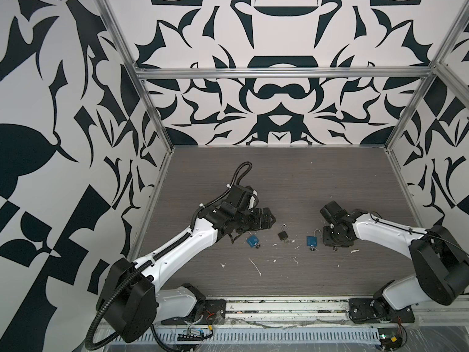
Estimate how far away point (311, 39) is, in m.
0.877
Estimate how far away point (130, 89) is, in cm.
97.1
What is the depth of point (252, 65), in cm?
94.0
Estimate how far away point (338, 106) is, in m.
1.108
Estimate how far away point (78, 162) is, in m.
0.682
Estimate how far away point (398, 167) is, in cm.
122.6
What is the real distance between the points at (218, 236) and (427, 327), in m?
0.719
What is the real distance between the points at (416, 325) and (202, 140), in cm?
116.7
